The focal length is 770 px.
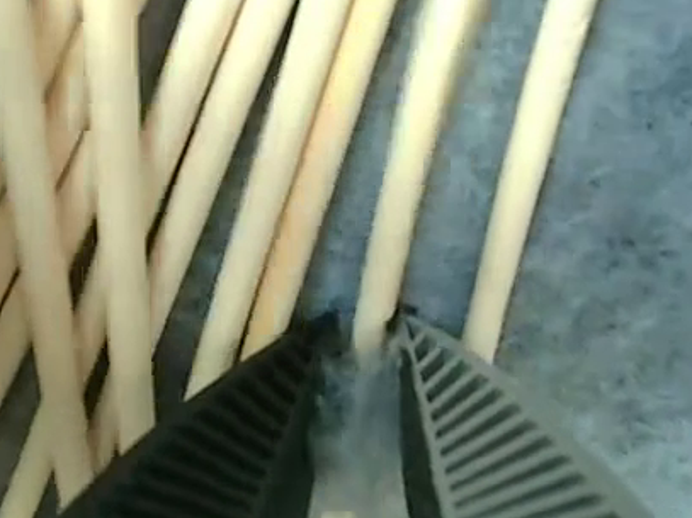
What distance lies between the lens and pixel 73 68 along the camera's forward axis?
0.099 metres

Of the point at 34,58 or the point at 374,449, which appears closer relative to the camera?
the point at 34,58

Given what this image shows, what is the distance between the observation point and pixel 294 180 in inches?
4.23

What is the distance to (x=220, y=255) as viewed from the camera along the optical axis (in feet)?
0.392

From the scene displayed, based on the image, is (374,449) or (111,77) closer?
(111,77)

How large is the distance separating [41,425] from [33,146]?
0.166 ft

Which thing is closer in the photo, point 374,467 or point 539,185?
point 539,185

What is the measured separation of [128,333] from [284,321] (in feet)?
0.077

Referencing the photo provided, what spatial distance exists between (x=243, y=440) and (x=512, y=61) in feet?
0.200

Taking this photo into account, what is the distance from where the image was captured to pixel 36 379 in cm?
12.9

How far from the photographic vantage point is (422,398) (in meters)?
0.106

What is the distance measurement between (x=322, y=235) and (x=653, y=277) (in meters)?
0.051

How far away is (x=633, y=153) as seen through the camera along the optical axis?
0.106 metres

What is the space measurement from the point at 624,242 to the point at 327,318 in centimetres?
4.7

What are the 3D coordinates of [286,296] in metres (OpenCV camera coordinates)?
(-0.009, 0.006, 0.119)

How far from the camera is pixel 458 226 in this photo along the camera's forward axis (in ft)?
0.375

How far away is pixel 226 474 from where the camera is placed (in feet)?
0.314

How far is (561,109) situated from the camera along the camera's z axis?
10.1 centimetres

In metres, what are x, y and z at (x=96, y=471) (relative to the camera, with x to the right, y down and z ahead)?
(-0.042, 0.035, 0.133)

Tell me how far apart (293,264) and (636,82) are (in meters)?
0.055

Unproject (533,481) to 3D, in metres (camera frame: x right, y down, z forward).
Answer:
(0.022, 0.026, 0.090)
